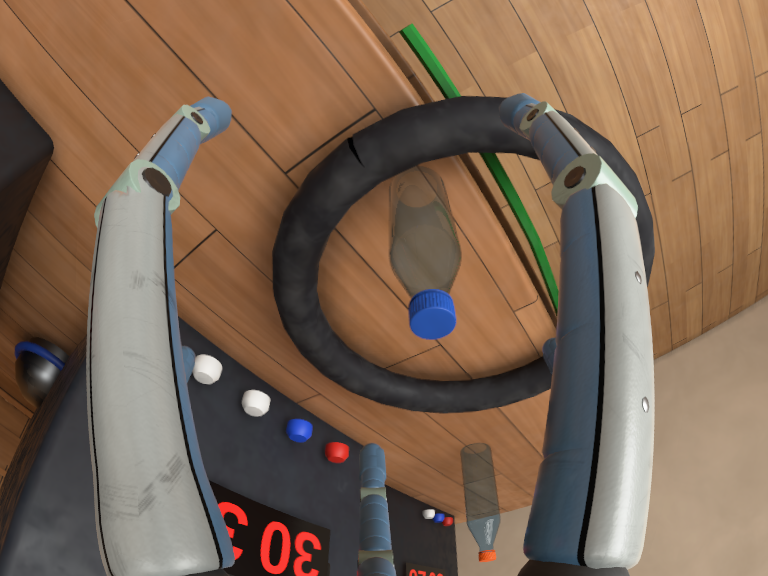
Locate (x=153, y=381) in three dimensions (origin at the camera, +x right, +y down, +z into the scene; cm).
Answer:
(-2.9, 1.2, 4.2)

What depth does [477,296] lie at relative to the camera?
514 mm

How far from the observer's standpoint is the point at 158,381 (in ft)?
0.141

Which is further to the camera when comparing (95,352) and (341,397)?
(341,397)

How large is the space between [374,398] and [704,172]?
1575 mm

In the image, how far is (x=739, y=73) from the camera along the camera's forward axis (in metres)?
0.878

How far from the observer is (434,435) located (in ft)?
2.520

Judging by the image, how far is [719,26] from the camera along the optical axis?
31.00 inches

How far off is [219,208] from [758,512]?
7.745 ft

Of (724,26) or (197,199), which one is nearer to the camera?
(197,199)

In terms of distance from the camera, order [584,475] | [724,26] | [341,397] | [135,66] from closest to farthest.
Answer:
[584,475] < [135,66] < [341,397] < [724,26]

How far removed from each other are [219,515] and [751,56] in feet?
6.044

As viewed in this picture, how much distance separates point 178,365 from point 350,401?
2.179 ft

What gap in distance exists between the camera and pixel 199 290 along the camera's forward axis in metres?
0.513

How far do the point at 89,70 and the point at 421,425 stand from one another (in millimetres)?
785

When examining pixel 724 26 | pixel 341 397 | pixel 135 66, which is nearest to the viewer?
pixel 135 66

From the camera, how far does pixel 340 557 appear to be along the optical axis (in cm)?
57.9

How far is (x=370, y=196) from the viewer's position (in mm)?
420

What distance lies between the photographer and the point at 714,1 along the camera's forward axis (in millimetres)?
733

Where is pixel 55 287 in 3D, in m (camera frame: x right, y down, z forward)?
(-0.570, -0.001, 0.514)

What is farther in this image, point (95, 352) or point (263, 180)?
point (263, 180)

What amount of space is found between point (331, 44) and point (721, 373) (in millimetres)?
2424

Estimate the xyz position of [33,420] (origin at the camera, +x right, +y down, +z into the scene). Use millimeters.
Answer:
(-710, 269, 538)
